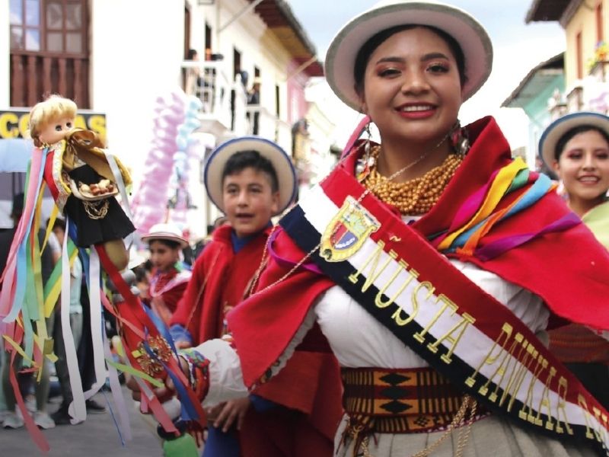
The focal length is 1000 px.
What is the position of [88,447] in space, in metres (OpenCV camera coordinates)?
(-1.59, 1.61, 7.35)

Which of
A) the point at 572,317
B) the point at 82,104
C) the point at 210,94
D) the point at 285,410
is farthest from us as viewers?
the point at 210,94

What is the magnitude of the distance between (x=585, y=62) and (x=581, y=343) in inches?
968

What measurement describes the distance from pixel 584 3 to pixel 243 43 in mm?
9086

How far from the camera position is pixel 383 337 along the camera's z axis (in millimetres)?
2654

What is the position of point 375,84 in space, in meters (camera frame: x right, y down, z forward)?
(0.20, -0.41, 2.86)

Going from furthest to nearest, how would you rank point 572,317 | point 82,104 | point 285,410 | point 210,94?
point 210,94, point 82,104, point 285,410, point 572,317

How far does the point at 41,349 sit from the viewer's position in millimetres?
2867

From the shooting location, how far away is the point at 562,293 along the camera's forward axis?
2.52 meters

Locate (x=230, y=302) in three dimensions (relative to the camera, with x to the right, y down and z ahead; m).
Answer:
(-0.36, 0.36, 4.88)

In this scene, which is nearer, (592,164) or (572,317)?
(572,317)

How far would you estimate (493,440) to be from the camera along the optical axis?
2.58m

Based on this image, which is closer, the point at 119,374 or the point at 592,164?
the point at 119,374

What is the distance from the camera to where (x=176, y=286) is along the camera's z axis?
22.7 ft

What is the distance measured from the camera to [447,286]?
8.57ft

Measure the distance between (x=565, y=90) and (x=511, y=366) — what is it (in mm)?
32619

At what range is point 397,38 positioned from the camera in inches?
112

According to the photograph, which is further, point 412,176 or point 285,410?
point 285,410

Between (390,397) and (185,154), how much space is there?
941 cm

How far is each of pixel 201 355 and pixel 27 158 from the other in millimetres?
805

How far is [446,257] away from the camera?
2666mm

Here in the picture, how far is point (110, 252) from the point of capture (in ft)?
9.26

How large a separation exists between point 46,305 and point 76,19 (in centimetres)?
1515
